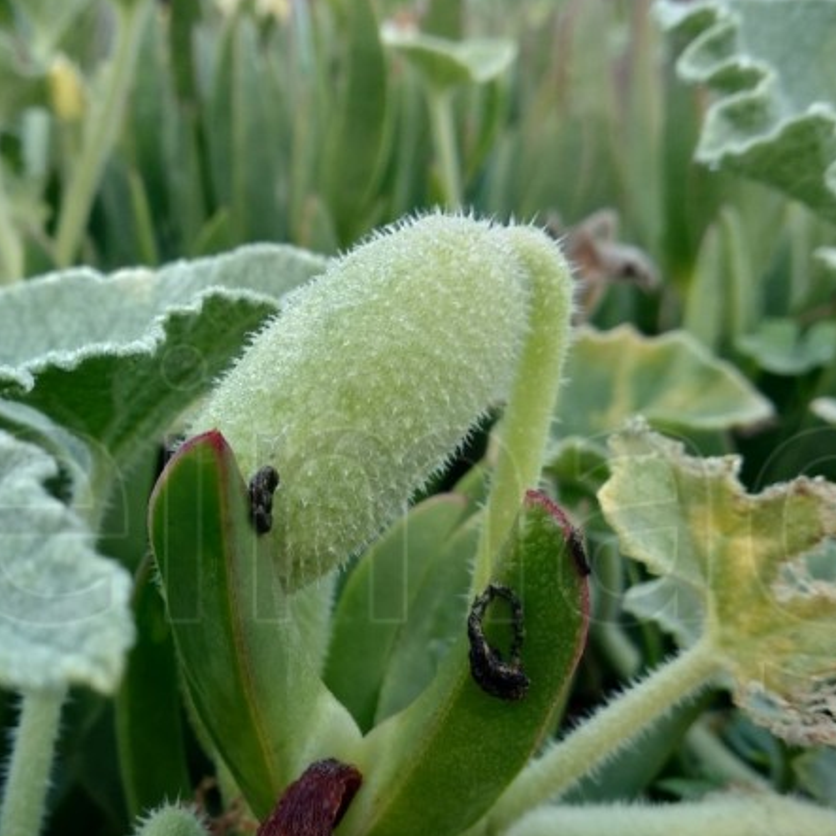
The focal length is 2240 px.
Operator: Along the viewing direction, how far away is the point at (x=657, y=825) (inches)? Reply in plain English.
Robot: Looks like 10.7in.
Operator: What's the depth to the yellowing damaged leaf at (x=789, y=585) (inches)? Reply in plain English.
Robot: Its depth is about 10.3in.
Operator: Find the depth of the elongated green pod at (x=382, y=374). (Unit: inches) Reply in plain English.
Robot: It's 9.3in away.
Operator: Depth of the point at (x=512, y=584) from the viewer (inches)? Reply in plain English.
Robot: It's about 9.2in away.
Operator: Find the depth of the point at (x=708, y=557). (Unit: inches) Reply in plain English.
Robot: 10.3in.
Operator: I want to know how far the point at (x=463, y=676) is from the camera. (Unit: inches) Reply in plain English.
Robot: It's about 9.2in away.
